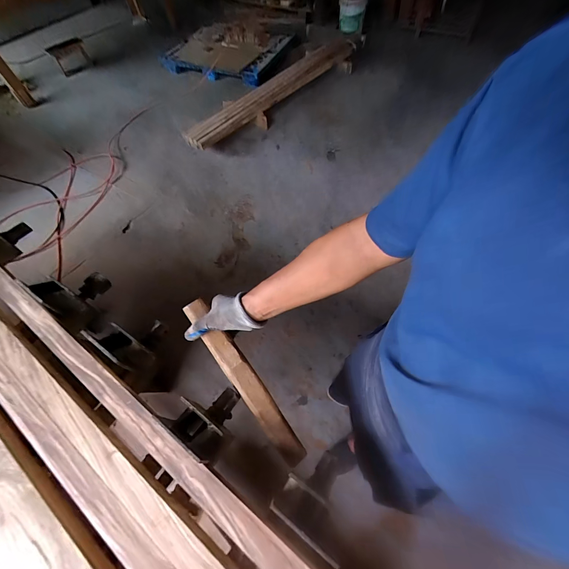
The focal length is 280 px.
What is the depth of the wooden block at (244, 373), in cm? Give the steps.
Opposite edges: (191, 301), (300, 462)
Real size ≈ 38.2 cm
Size in the image = √((300 − 191)² + (462 − 301)²) = 194 px
Depth = focal length × real size ÷ size in the image = 280 × 38.2 ÷ 194 = 55.1 cm
